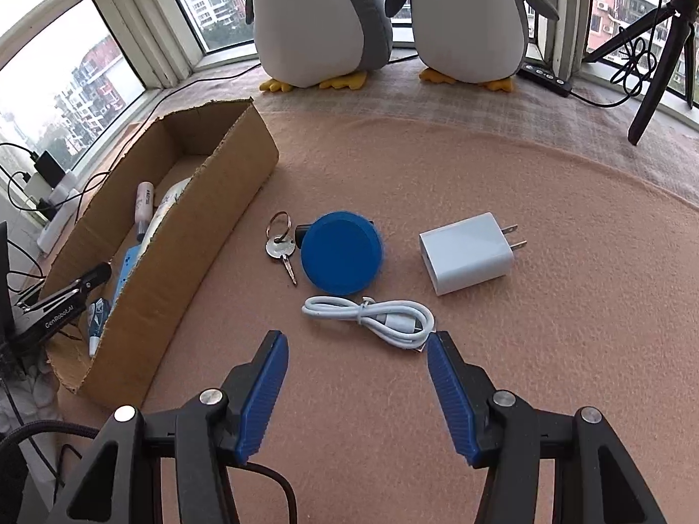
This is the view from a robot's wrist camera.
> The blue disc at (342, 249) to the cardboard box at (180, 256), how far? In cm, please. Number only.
11.2
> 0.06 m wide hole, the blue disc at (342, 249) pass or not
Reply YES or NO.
YES
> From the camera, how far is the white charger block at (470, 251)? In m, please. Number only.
0.162
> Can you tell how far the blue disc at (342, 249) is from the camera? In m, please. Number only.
0.180
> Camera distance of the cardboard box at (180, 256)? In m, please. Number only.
0.188
